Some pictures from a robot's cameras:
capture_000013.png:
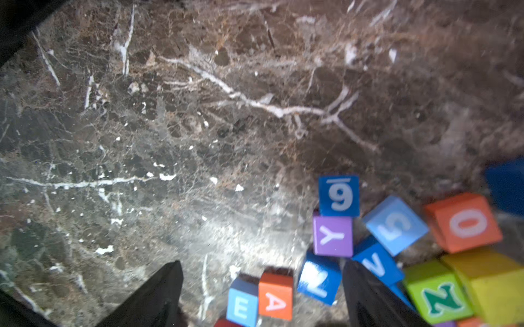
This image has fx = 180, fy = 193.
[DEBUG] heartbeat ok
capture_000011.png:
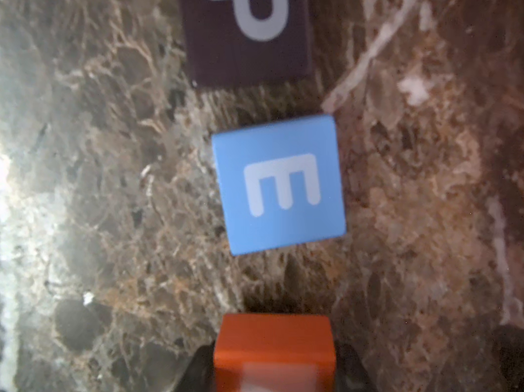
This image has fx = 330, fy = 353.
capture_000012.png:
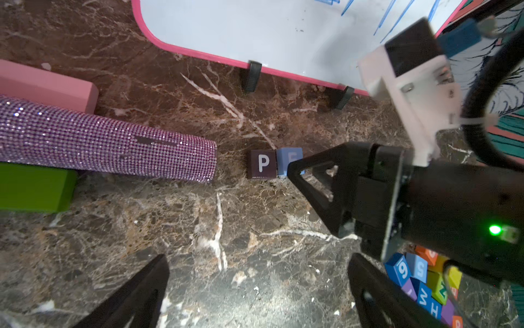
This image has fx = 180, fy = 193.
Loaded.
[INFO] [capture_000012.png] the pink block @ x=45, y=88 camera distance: 0.137 metres
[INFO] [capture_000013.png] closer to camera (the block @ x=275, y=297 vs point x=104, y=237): The block @ x=275, y=297
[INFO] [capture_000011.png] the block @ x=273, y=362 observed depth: 0.083 metres
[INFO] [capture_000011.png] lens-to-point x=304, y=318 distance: 0.093 metres
